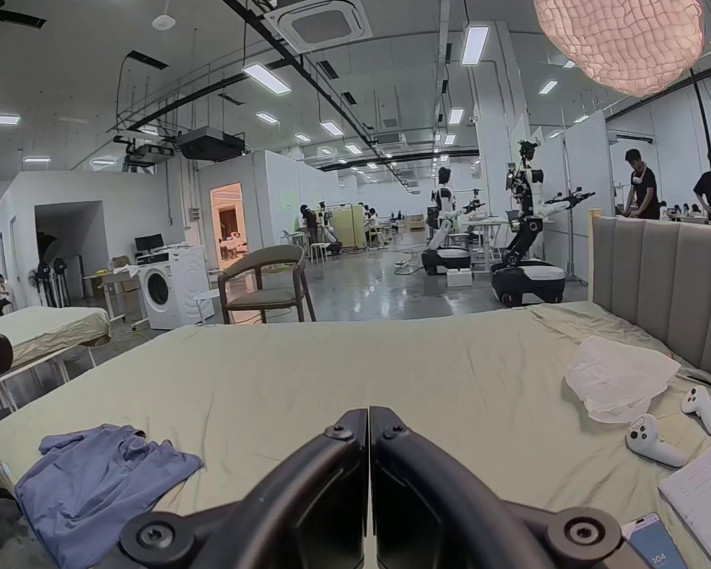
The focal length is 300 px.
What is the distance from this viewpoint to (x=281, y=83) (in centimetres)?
435.5

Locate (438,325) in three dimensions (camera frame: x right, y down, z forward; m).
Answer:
(0.303, 0.151, 1.070)

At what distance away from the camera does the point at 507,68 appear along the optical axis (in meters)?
4.842

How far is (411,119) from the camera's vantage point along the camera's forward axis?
7.882 metres

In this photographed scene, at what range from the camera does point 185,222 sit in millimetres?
7525

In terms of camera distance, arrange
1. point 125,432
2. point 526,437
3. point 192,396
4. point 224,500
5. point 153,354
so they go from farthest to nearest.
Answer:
1. point 153,354
2. point 192,396
3. point 125,432
4. point 526,437
5. point 224,500

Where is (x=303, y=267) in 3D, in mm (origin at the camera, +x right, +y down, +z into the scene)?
(-358, -112, 2042)

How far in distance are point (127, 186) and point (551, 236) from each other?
936.5cm

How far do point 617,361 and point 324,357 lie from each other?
0.803 metres

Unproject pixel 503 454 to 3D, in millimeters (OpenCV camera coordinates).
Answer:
(249, 294, 424)

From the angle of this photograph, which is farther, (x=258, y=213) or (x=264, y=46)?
(x=258, y=213)

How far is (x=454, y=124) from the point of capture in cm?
699.3

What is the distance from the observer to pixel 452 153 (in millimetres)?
7234

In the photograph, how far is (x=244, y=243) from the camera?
8097 mm

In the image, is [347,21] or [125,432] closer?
[125,432]

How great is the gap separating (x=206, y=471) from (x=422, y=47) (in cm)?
809.9

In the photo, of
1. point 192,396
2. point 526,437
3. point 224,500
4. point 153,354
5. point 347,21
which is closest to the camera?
point 224,500

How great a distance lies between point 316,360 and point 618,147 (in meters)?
10.741

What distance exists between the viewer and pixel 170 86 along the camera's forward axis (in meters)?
5.897

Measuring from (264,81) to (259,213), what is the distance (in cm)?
389.8

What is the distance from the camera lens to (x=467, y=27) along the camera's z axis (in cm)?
288.5

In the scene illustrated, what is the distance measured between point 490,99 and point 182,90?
300.26 inches
